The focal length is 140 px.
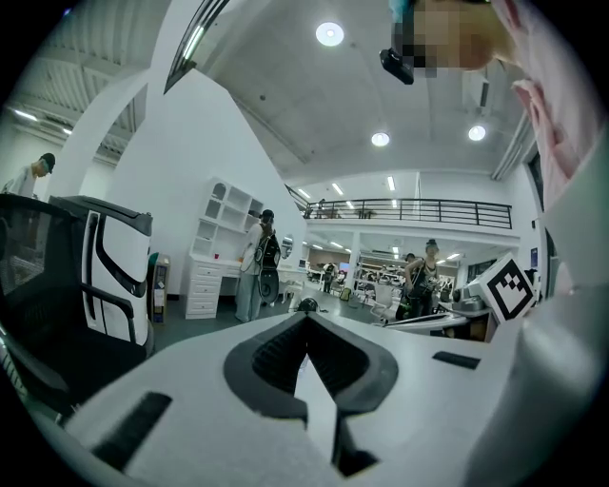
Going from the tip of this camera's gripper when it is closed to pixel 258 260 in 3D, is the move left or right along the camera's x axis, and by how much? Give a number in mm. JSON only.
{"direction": "left", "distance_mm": 575}

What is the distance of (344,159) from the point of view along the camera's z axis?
5475mm

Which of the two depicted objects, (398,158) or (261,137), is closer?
(398,158)

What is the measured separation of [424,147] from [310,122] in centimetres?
436.6

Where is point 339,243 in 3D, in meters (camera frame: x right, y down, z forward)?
(1.514, 0.028, 6.057)

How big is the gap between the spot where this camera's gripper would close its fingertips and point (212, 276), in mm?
1851

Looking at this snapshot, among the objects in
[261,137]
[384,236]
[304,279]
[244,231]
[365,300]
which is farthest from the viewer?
[261,137]

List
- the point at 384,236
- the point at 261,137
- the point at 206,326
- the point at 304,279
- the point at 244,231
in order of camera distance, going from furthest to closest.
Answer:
the point at 261,137, the point at 384,236, the point at 304,279, the point at 244,231, the point at 206,326

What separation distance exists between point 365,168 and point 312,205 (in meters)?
2.793

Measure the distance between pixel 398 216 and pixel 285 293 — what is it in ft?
15.212

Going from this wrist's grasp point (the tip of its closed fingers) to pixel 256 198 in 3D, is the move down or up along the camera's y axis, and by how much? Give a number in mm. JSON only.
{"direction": "up", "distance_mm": 823}

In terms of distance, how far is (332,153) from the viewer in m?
5.724

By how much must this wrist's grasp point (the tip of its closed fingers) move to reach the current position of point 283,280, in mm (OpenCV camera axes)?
(-424, 698, 2662)

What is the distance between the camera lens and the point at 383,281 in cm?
421.7

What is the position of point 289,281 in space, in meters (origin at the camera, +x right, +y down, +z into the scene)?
(-0.310, 0.841, 3.033)

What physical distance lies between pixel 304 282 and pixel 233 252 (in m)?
1.788

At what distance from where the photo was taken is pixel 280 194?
302.0cm

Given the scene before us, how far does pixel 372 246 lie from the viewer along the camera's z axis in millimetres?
5789

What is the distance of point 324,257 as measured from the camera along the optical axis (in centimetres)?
634.3

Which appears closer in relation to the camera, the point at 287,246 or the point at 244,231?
the point at 244,231

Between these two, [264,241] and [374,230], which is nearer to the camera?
[264,241]

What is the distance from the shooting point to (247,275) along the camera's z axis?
1.771 meters

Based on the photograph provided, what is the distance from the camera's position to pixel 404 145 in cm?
408.7

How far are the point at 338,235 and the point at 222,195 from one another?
455.8 centimetres

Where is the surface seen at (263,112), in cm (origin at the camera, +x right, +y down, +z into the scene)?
(-159.2, -506.2, 432.4)

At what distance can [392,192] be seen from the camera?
19.452ft

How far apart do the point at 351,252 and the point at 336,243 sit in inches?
57.35
